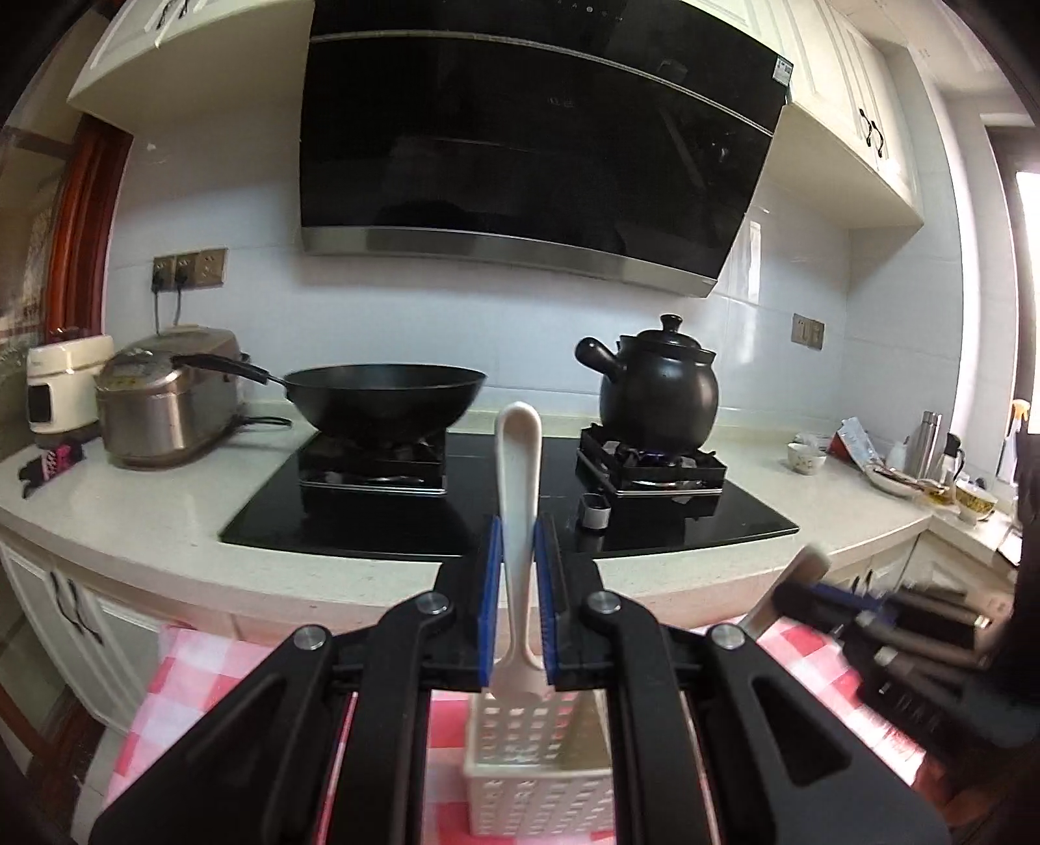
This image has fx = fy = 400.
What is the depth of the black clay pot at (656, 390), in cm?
64.6
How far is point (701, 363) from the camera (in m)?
0.600
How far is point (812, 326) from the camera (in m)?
1.026
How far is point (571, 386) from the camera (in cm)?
93.8
